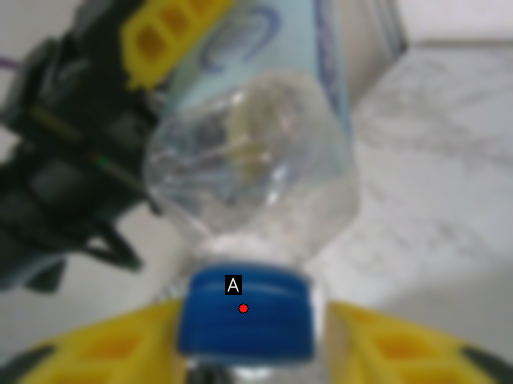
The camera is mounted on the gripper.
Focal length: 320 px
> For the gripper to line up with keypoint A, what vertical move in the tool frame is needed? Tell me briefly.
Looks like 20 mm up.
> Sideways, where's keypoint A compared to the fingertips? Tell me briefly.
Probably 3 mm left.
